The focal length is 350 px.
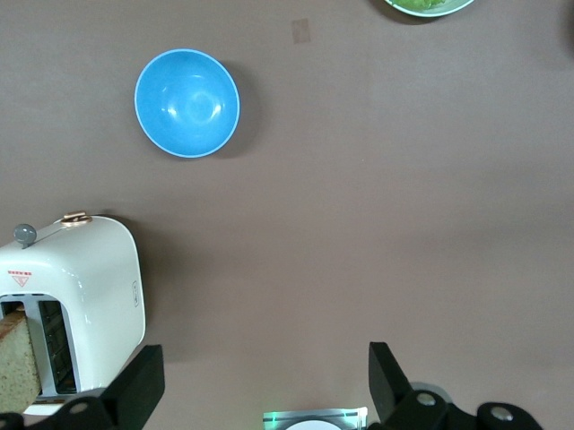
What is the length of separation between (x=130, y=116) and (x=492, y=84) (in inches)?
20.82

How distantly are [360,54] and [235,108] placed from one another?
194mm

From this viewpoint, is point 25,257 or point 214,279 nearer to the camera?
point 25,257

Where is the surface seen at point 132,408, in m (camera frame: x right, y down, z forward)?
(-0.055, 0.066, 0.120)

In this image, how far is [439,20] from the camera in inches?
18.80

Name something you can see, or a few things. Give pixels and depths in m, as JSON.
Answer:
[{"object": "toaster", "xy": [81, 305], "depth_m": 0.399}, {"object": "blue bowl", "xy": [187, 103], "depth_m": 0.492}]

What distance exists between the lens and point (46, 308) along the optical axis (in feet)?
1.351

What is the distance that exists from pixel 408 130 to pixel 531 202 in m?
0.236

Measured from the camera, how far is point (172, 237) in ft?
1.806

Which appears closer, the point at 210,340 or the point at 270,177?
the point at 270,177

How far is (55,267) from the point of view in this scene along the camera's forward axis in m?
0.386

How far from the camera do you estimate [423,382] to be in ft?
2.085

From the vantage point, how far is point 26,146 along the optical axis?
1.660ft

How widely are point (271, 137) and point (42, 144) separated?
0.337 m

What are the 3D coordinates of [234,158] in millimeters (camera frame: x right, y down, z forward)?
(-83, -91, 521)

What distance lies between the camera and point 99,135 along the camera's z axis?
50.7 cm

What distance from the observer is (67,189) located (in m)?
0.525

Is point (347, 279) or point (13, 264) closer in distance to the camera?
point (13, 264)
